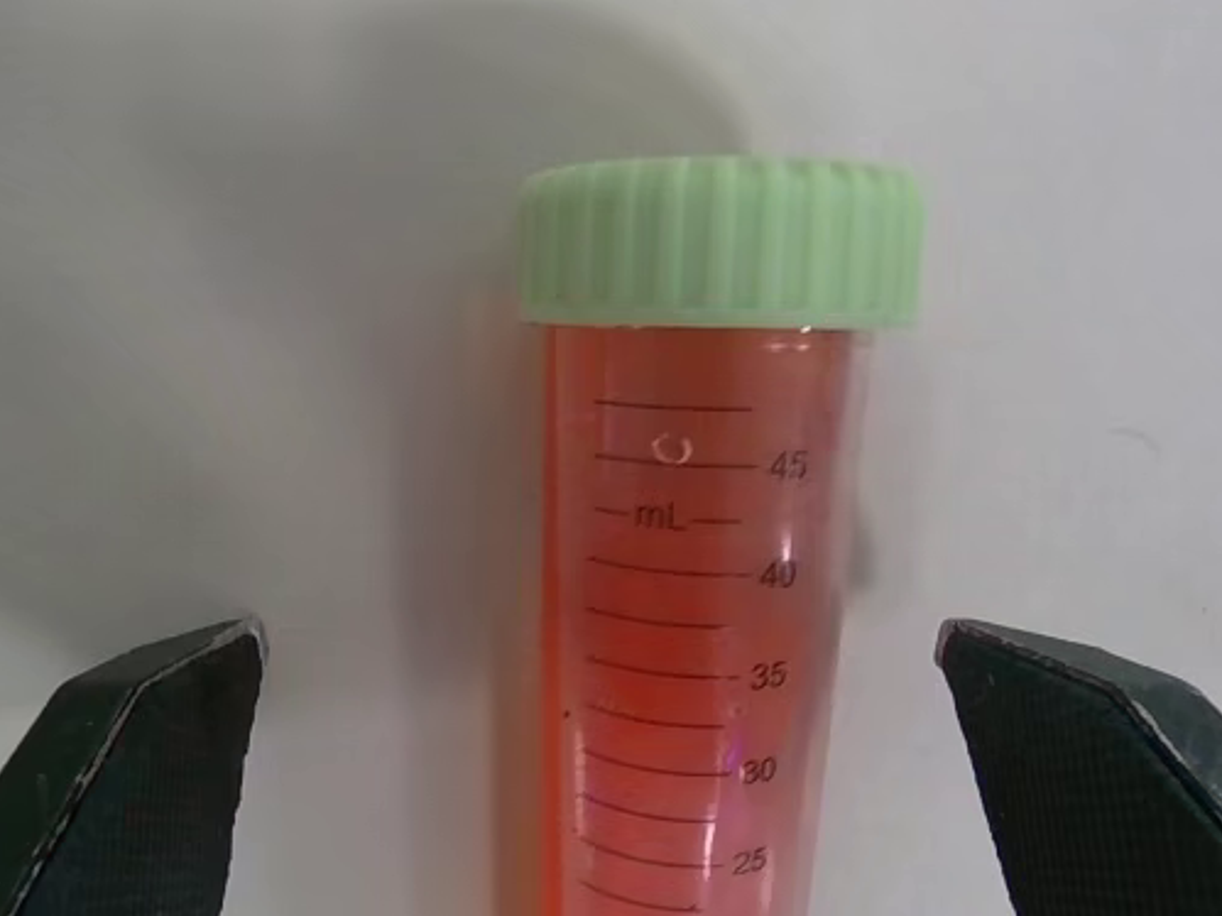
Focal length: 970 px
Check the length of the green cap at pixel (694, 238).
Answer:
~0.034 metres
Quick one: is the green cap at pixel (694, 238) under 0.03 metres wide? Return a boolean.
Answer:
true
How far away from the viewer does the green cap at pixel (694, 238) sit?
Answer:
~0.073 metres
